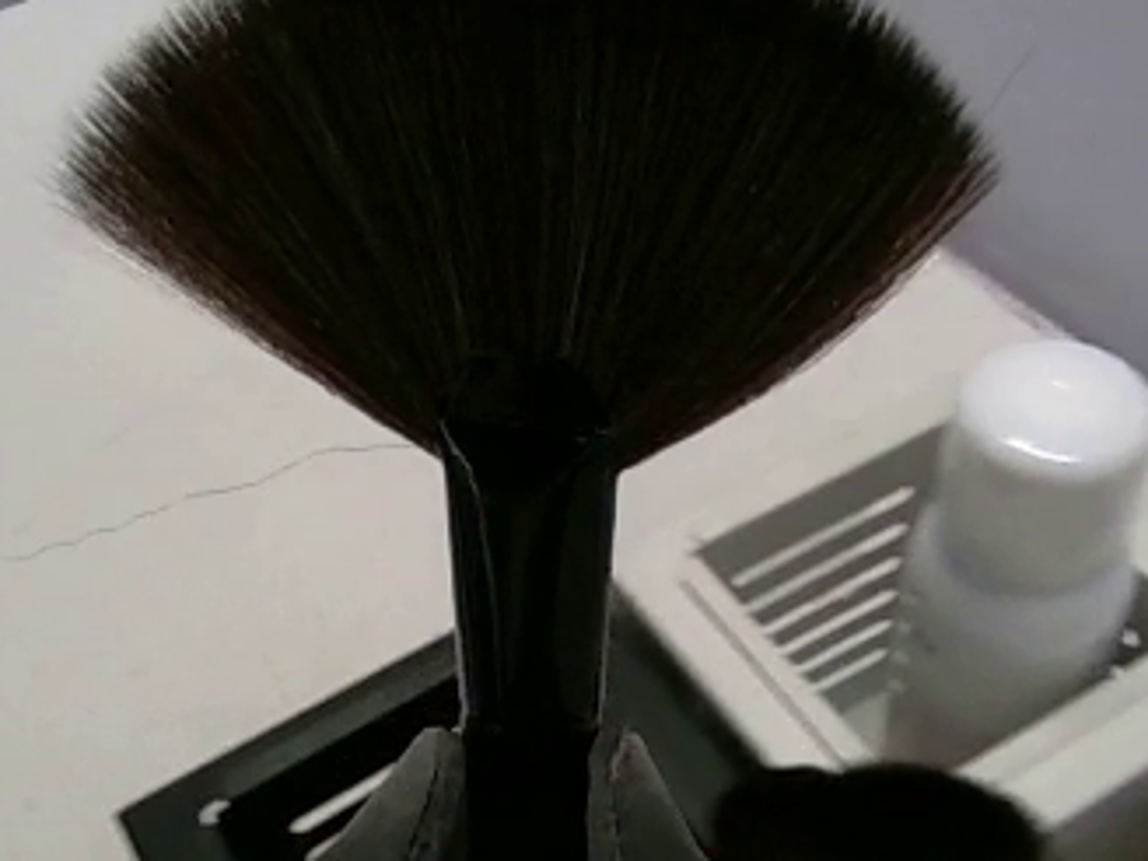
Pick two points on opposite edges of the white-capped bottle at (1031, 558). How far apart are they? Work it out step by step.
Physical size ≈ 4.2 cm
Opposite edges: (914, 535), (1137, 580)
Size in the image = √((1137 - 914)² + (580 - 535)²) = 227 px
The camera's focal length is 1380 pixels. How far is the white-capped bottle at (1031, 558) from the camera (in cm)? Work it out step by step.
Distance from the camera = focal length × physical size / size in the image = 1380 × 4.2 / 227 = 25.5 cm
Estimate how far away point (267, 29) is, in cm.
10.7
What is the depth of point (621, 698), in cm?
27.4
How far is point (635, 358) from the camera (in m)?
0.113
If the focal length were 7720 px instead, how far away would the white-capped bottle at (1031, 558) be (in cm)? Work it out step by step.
Distance from the camera = focal length × physical size / size in the image = 7720 × 4.2 / 227 = 142.8 cm
